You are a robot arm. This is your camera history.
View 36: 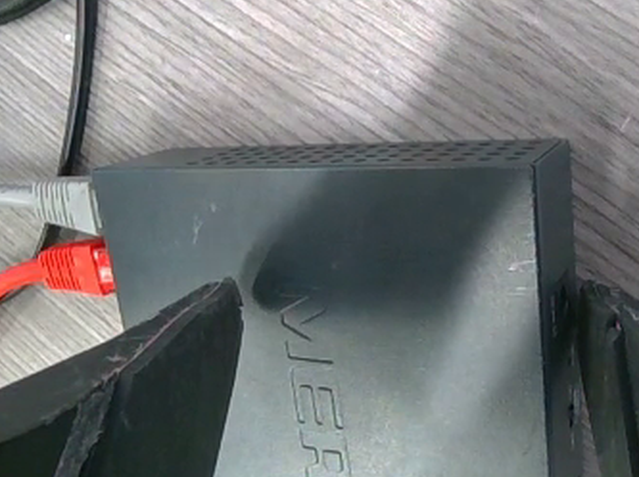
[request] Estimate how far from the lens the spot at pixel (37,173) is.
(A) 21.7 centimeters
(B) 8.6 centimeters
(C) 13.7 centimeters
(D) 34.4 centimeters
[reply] A
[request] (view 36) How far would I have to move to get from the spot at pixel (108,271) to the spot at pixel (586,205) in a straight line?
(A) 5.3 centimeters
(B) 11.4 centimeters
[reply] B
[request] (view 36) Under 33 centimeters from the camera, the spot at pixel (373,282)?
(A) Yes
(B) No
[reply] A
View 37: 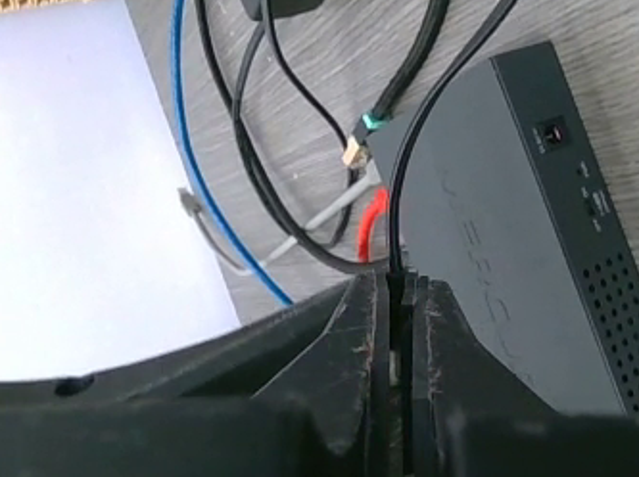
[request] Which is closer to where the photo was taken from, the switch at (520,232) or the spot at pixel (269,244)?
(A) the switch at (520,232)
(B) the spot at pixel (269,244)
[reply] A
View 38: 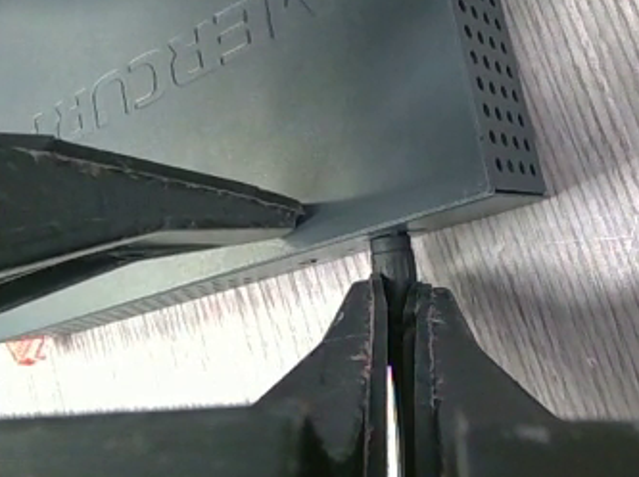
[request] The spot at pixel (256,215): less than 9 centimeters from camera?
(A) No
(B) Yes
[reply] A
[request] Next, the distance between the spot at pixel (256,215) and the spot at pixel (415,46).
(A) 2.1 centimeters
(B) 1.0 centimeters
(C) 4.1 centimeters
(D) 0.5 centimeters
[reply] C
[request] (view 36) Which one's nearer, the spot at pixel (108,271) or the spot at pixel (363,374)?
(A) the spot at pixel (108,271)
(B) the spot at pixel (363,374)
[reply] B
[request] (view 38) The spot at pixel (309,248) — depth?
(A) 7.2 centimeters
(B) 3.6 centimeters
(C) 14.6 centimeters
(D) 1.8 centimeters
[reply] C
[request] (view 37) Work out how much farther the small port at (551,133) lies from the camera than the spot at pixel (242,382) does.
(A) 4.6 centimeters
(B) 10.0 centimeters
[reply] A
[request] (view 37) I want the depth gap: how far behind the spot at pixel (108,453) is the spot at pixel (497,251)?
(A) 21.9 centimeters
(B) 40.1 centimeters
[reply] A
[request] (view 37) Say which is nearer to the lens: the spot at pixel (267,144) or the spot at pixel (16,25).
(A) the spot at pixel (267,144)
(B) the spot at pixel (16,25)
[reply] A
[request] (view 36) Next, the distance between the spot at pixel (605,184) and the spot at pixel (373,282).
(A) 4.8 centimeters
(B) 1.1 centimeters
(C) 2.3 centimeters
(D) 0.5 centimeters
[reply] A
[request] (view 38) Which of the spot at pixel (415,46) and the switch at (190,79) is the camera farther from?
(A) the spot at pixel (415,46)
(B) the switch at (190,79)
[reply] B
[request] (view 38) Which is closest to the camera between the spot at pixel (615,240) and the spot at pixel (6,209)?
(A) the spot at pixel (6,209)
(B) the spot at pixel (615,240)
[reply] A
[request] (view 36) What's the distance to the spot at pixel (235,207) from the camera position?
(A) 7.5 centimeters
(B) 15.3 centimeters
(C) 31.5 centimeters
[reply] B
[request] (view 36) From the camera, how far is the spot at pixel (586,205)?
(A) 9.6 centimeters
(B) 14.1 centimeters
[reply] B
